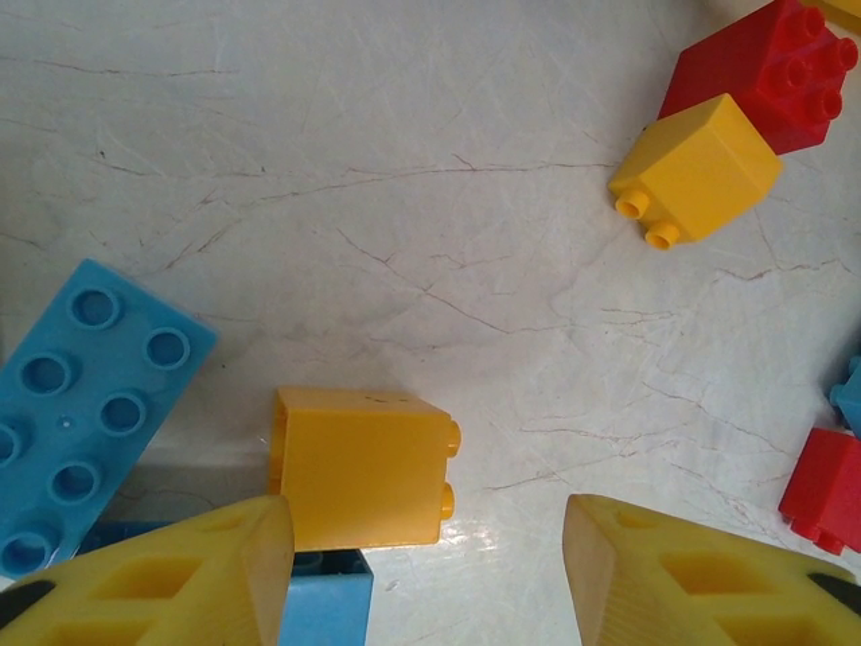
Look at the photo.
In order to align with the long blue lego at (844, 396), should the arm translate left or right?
right
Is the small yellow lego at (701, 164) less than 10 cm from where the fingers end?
No
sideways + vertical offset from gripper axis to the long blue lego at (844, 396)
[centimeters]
right by 16.8 and down by 4.5
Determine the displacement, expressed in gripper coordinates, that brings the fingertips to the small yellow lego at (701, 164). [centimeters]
right by 8.2, up by 4.7 and forward by 9.3
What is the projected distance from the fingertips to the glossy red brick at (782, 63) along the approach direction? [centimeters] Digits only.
9.6
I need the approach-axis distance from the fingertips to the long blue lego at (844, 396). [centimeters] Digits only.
10.6
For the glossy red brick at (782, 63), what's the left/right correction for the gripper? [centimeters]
right by 10.1
